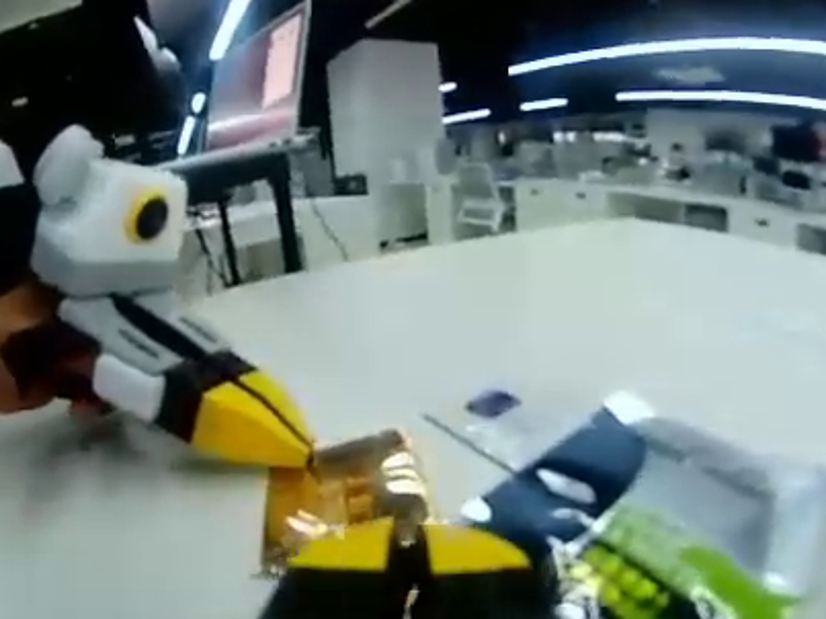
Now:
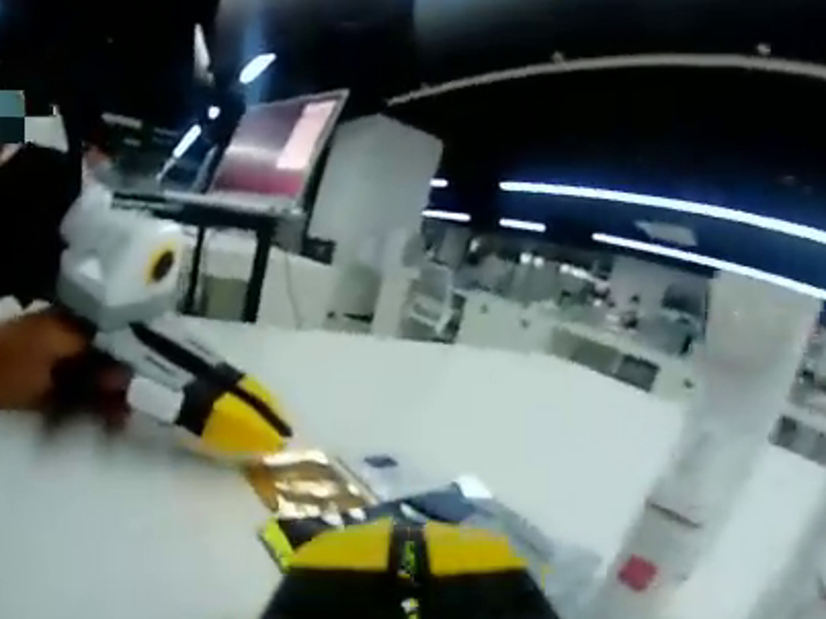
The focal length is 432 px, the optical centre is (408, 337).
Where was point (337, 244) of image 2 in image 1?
[367, 176]
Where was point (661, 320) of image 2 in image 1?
[710, 164]
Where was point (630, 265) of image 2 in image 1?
[663, 117]
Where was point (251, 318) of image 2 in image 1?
[294, 270]
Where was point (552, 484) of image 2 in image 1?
[715, 373]
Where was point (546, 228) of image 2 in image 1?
[568, 101]
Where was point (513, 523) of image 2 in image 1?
[705, 454]
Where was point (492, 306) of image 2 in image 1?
[542, 188]
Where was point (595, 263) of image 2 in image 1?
[627, 123]
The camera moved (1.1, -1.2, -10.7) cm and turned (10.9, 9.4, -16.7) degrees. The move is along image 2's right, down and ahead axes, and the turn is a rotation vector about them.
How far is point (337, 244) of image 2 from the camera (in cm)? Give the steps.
Match in image 1: (367, 176)
Lens distortion: too large to triangulate
Estimated depth ≈ 489.6 cm
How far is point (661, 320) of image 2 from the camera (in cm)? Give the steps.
Match in image 1: (710, 164)
Lens distortion: too large to triangulate
Estimated depth ≈ 477.1 cm
